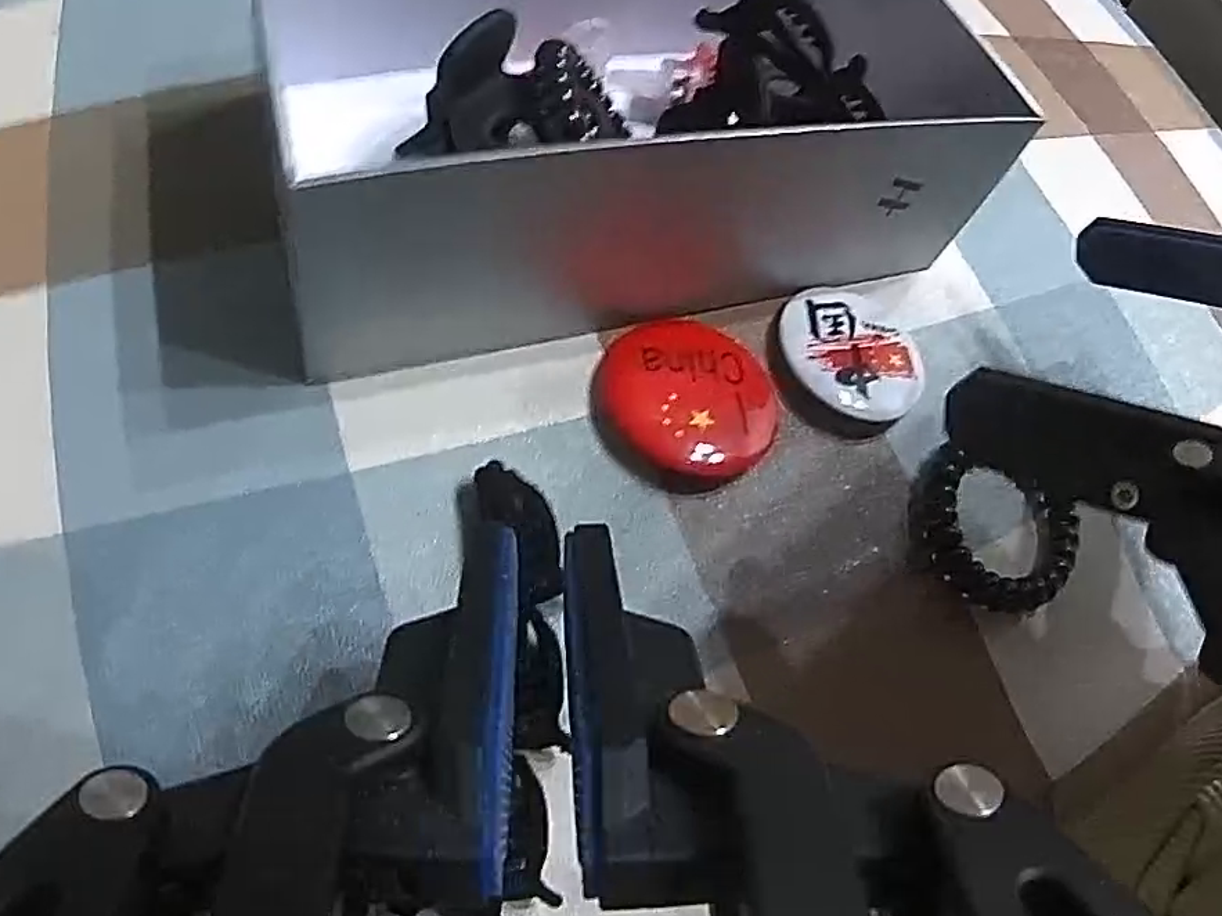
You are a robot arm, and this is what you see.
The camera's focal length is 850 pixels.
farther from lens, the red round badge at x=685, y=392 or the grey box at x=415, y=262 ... the red round badge
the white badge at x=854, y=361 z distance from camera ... 20cm
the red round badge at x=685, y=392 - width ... 4cm
